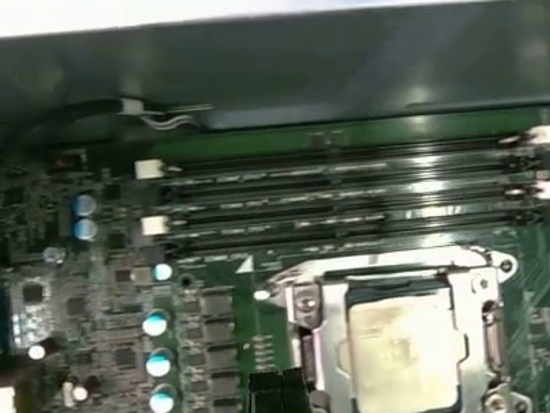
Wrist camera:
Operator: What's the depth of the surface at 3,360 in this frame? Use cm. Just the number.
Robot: 19.6
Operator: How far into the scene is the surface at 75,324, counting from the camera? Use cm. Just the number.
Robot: 20.3
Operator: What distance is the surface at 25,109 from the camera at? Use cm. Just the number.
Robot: 14.8
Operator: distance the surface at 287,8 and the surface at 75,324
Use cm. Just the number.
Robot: 17.4
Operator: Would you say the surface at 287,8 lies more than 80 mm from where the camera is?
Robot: No.
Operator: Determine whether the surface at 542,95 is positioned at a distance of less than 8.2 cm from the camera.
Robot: No.
